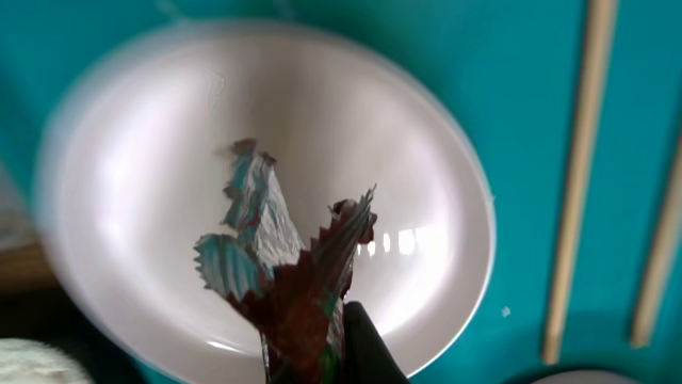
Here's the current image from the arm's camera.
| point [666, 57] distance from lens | 135 mm |
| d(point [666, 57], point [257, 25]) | 161 mm |
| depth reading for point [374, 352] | 64 mm |
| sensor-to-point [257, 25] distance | 133 mm |
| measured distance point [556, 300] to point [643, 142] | 90 mm |
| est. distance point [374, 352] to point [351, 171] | 98 mm |
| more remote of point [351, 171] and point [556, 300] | Point [556, 300] |
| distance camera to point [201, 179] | 157 mm |
